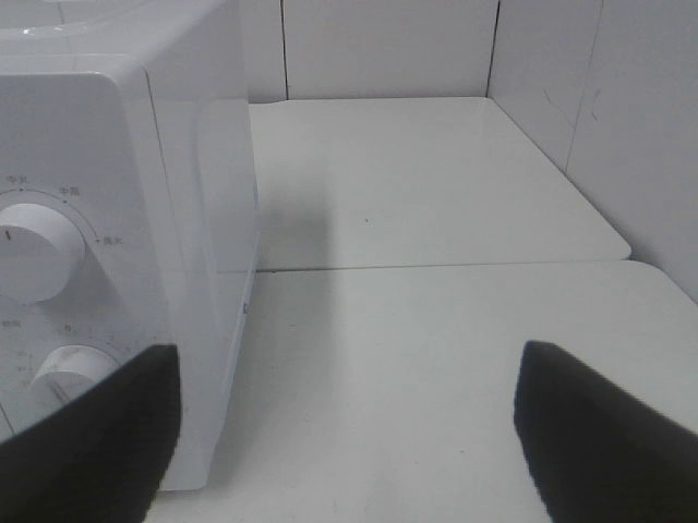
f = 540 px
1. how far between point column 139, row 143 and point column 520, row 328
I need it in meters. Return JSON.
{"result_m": 0.359}
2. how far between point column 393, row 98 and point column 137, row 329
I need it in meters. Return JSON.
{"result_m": 0.879}
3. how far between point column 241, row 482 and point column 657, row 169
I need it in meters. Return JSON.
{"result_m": 0.472}
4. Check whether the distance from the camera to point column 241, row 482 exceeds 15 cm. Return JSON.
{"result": true}
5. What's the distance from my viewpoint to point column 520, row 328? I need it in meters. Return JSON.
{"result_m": 0.468}
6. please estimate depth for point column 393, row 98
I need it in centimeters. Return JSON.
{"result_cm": 105.3}
